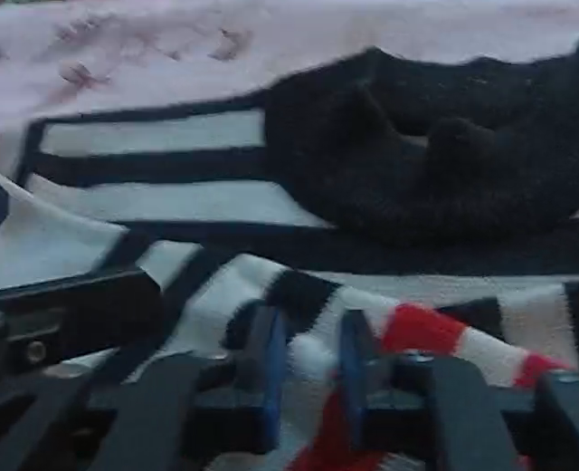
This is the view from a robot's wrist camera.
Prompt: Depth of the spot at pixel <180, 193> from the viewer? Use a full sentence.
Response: From the viewpoint of this photo, the spot at pixel <180, 193> is 26.4 centimeters away.

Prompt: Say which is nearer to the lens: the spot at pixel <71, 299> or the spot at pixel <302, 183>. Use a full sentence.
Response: Between the spot at pixel <71, 299> and the spot at pixel <302, 183>, the one that comes first in depth is the spot at pixel <71, 299>.

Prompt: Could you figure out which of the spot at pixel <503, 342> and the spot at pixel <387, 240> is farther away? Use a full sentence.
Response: From the camera's viewpoint, the farther of the spot at pixel <503, 342> and the spot at pixel <387, 240> is the spot at pixel <387, 240>.

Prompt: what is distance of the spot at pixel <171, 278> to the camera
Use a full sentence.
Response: Looking through the camera, the spot at pixel <171, 278> is about 21.8 centimeters away.

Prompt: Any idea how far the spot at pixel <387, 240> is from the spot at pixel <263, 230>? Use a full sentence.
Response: The distance of the spot at pixel <387, 240> from the spot at pixel <263, 230> is about 4.5 centimeters.

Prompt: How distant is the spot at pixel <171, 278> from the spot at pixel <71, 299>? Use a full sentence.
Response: The direct distance between the spot at pixel <71, 299> and the spot at pixel <171, 278> works out to 6.3 centimeters.

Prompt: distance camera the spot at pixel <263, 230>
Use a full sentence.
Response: The spot at pixel <263, 230> has a depth from the camera of 23.7 centimeters.

